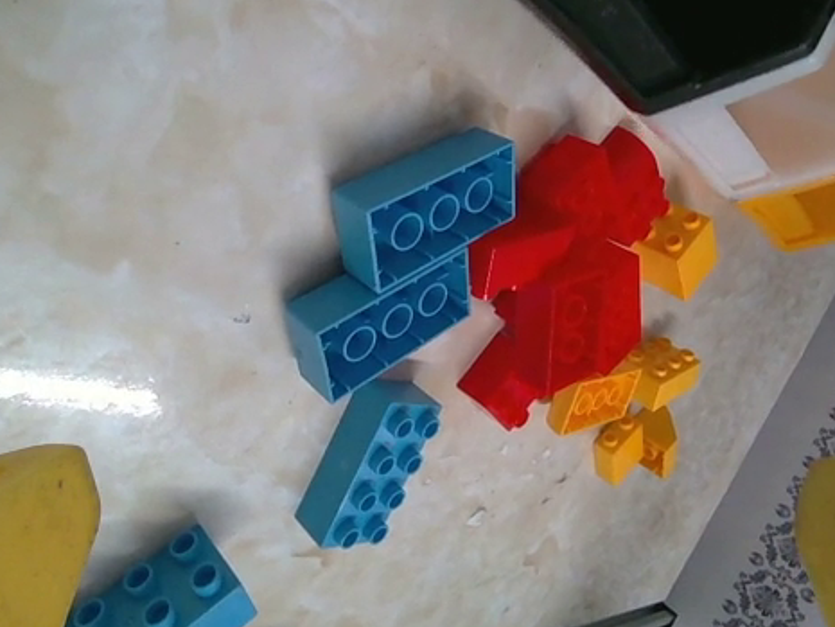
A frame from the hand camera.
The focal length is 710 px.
**To put the small blue lego located at (180, 600) where the blue brick located at (388, 421) is, should it go right or left in the photo?**
right

**To get to the small blue lego located at (180, 600), does the blue brick located at (388, 421) need to travel up or down in the frame?**
down

